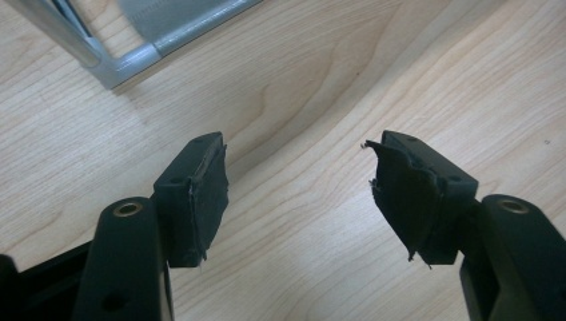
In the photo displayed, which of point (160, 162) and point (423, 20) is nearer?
point (160, 162)

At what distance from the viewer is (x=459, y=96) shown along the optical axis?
0.193m

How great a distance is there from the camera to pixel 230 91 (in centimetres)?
17.5

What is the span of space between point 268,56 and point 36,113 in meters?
0.136

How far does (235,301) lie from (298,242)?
49 millimetres

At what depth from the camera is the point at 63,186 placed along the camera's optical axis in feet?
0.526

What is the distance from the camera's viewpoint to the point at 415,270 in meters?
0.180

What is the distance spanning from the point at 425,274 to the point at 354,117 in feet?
0.355

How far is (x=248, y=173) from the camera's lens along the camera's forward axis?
6.79 inches

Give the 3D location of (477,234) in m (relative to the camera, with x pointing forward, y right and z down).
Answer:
(0.072, 0.049, 0.018)

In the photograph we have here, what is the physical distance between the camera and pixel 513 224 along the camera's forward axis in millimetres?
65

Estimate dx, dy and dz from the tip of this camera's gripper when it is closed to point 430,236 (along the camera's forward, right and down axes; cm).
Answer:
(-2.7, 3.6, 2.6)

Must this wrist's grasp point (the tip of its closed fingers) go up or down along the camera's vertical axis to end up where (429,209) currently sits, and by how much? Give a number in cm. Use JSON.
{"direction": "down", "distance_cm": 1.8}

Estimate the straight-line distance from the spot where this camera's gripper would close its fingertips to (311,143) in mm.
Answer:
72

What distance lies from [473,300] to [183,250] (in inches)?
2.92

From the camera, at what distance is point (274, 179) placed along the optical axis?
0.571 feet

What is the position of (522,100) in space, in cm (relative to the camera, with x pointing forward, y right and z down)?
(19.8, 16.5, -4.1)

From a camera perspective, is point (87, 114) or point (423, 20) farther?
point (423, 20)

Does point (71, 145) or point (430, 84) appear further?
point (430, 84)

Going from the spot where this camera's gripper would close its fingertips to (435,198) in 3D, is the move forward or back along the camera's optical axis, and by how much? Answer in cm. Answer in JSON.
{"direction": "back", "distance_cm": 3.1}

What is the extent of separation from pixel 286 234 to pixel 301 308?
0.143 feet

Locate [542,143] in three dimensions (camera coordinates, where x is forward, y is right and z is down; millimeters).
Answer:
(197, 178, -12)

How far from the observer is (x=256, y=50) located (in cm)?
17.9

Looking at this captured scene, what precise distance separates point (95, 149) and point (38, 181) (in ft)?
0.113

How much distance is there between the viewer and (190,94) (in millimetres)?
172
